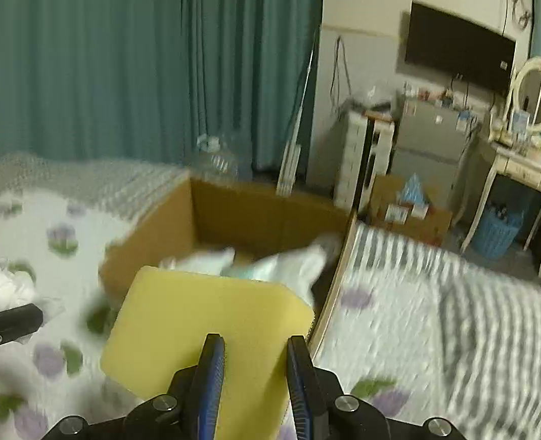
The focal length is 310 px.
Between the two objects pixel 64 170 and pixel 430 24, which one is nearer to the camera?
pixel 64 170

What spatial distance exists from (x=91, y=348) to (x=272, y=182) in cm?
202.9

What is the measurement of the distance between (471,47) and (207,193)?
202.8cm

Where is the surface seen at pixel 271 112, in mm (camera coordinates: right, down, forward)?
(11, -783, 2183)

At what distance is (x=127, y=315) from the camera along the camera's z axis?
0.522 feet

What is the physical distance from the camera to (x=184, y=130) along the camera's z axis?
2234 millimetres

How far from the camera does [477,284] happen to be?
0.34 meters

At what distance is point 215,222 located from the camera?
434 millimetres

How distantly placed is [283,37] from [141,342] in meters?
2.23

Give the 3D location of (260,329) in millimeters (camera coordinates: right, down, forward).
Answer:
(-4, 43, 119)

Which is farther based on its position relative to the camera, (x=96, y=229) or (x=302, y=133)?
(x=302, y=133)

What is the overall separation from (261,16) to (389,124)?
1161 mm

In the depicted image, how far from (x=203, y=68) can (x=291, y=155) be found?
924 millimetres

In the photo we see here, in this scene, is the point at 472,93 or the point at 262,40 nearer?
the point at 472,93

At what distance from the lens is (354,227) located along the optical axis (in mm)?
341

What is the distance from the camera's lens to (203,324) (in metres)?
0.13

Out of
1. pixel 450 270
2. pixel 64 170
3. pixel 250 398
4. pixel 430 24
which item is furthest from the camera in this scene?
pixel 430 24

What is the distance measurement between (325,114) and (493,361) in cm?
199.9

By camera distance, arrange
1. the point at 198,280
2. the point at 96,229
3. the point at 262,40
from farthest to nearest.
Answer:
the point at 262,40, the point at 96,229, the point at 198,280

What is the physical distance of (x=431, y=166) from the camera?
1.64m

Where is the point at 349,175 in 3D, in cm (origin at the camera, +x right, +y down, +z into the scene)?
(45.7, -26.6, 177.5)

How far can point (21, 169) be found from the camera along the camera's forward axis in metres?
0.74

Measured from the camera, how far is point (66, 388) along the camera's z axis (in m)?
0.26
